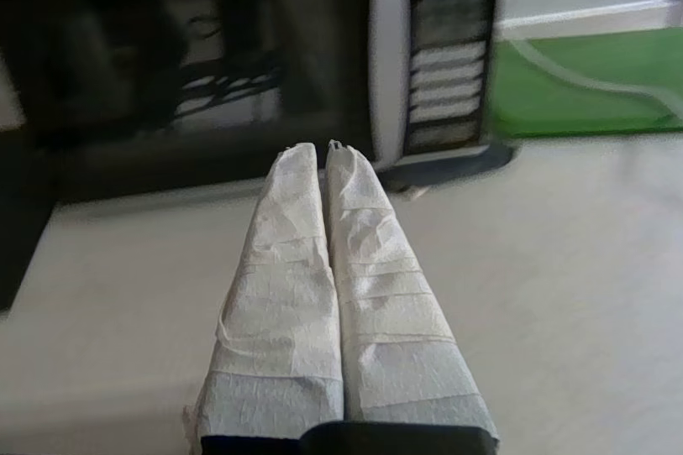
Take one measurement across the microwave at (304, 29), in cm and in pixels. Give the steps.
Physical span ~ 47.0 cm
Edges: (0, 62), (497, 9)
Span in the image = sqrt((497 - 0)**2 + (62 - 9)**2) = 500 px
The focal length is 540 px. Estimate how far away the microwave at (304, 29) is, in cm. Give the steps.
Depth = focal length * physical span / span in the image = 540 * 47.0 / 500 = 50.8 cm
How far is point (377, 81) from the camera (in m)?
0.529
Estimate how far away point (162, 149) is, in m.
0.572
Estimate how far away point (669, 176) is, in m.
0.564
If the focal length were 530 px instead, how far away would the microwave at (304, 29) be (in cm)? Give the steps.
Depth = focal length * physical span / span in the image = 530 * 47.0 / 500 = 49.8 cm
